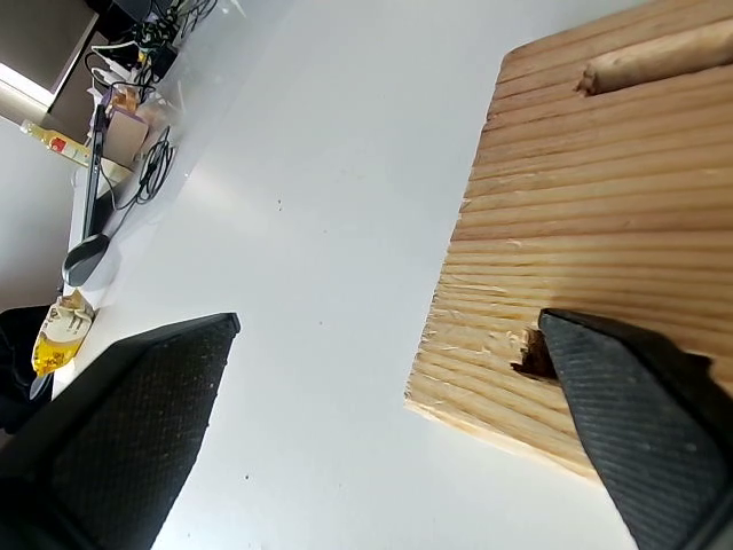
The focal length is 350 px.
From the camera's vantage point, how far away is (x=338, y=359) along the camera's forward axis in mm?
156

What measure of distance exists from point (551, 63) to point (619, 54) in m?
0.021

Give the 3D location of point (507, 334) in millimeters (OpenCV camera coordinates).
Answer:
(37, 10, 99)

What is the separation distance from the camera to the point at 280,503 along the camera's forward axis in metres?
0.148

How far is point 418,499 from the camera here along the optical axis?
4.37 inches

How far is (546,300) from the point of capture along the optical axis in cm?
9.6

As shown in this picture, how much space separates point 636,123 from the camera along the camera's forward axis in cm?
9.4

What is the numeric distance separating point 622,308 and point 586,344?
0.061ft

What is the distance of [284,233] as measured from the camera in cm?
22.2

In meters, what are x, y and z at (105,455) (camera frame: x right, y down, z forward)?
(-0.042, 0.024, 0.053)

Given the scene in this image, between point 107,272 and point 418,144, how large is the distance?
1.691 ft

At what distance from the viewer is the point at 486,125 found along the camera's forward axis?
127 millimetres

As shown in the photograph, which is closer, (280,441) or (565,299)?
(565,299)

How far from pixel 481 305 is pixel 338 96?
0.661 feet

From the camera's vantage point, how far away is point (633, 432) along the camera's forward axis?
0.061 m

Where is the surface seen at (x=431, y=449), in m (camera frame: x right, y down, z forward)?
(0.017, 0.050, 0.115)

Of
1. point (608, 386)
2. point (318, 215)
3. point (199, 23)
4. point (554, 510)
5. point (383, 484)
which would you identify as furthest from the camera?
point (199, 23)

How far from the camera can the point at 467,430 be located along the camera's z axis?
96 millimetres

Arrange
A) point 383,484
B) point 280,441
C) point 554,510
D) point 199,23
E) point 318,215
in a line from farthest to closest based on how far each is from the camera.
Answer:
1. point 199,23
2. point 318,215
3. point 280,441
4. point 383,484
5. point 554,510

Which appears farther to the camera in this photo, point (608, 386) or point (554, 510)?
point (554, 510)

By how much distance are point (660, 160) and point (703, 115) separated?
13mm

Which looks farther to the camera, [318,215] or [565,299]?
[318,215]

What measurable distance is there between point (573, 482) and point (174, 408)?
0.097m
